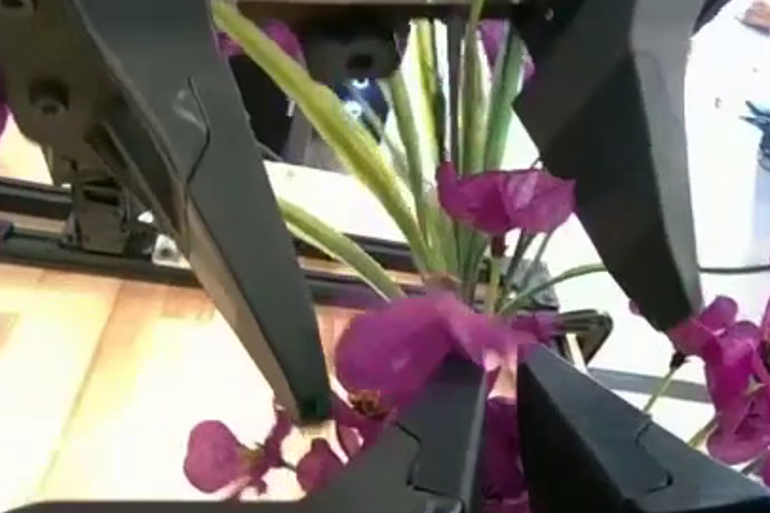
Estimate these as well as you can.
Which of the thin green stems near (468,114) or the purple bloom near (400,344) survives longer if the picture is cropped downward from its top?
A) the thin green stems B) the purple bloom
B
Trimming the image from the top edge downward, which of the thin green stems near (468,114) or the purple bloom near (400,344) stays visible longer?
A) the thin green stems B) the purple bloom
B
